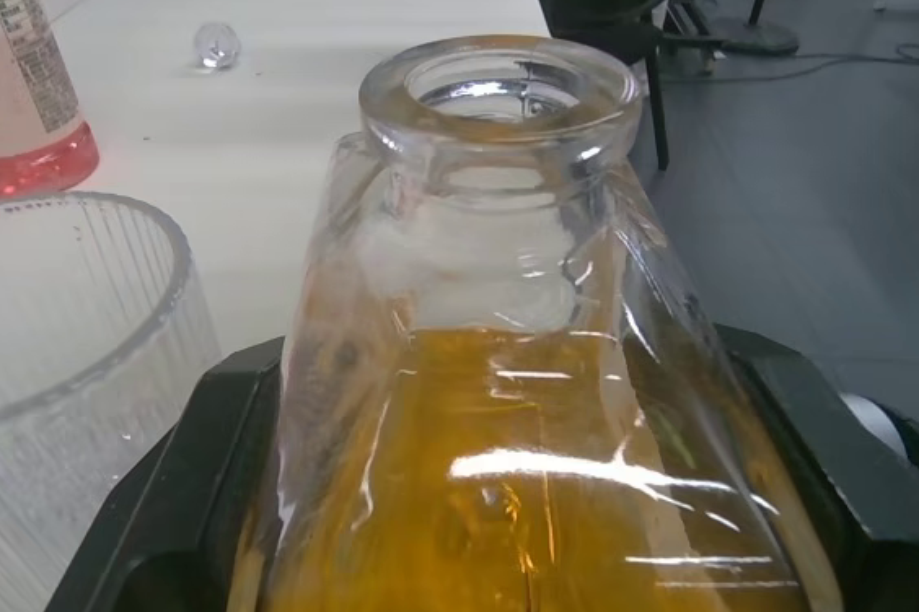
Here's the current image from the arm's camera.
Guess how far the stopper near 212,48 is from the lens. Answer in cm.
44.1
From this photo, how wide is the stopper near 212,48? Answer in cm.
3.1
